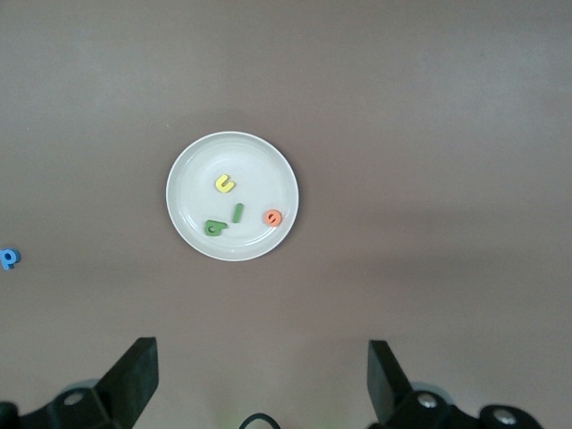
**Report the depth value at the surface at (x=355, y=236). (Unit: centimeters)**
Depth: 58.3 cm.

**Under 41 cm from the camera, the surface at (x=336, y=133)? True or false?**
false

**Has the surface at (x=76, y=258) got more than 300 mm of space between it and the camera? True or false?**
true

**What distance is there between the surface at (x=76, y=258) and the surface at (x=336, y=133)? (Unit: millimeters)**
Best guess: 464 mm.

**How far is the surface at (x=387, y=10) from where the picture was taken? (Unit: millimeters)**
The surface at (x=387, y=10) sits about 507 mm away.

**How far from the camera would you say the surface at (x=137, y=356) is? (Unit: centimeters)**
Around 13.1 cm.

